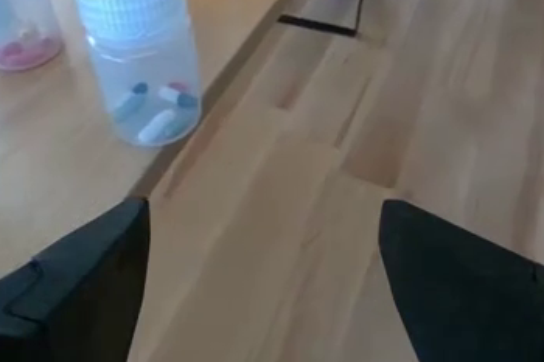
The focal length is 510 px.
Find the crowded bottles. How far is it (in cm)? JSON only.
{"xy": [136, 39], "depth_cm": 15.0}
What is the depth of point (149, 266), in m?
0.310
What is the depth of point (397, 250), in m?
0.097
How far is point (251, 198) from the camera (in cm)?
34.2
